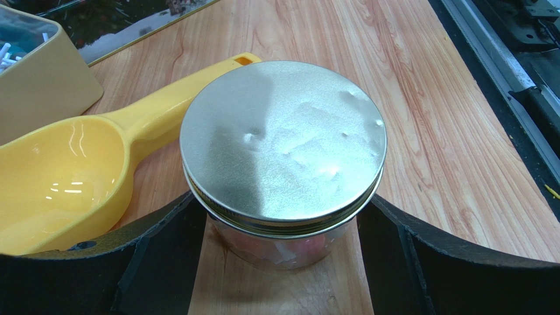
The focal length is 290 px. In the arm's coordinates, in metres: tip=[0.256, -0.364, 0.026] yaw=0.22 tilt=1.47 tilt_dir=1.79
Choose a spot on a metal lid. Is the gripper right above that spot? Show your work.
Metal lid: at (282, 139)
Where the gripper would land: (282, 196)
Error right in the picture ~ 0.000 m
Error up in the picture ~ -0.005 m (measured in the arm's xy plane; from this camera angle, the point appears above the landing spot)
Picture right, in the arm's axes = (cos(yaw), sin(yaw)) = (cos(0.22), sin(0.22)) = (0.976, 0.218)
Picture up, in the arm's axes = (-sin(yaw), cos(yaw)) = (-0.218, 0.976)
Move = error right * picture right + error up * picture up = 0.000 * (0.976, 0.218) + (-0.005) * (-0.218, 0.976) = (0.001, -0.005) m
Target = tip + move = (0.256, -0.364) + (0.001, -0.005) = (0.257, -0.369) m
Distance to move = sqrt(0.001**2 + (-0.005)**2) = 0.005 m
Lined up (within 0.02 m)? 0.005 < 0.02, so yes
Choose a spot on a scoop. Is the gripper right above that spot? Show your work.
Scoop: at (68, 164)
Where the gripper would land: (282, 196)
Error right in the picture ~ -0.110 m
Error up in the picture ~ 0.010 m
Picture right, in the arm's axes = (cos(yaw), sin(yaw)) = (cos(0.22), sin(0.22)) = (0.976, 0.218)
Picture up, in the arm's axes = (-sin(yaw), cos(yaw)) = (-0.218, 0.976)
Move = error right * picture right + error up * picture up = -0.110 * (0.976, 0.218) + 0.010 * (-0.218, 0.976) = (-0.110, -0.014) m
Target = tip + move = (0.256, -0.364) + (-0.110, -0.014) = (0.146, -0.378) m
Distance to move = sqrt((-0.110)**2 + (-0.014)**2) = 0.111 m
Lined up (within 0.02 m)? 0.111 >= 0.02, so no
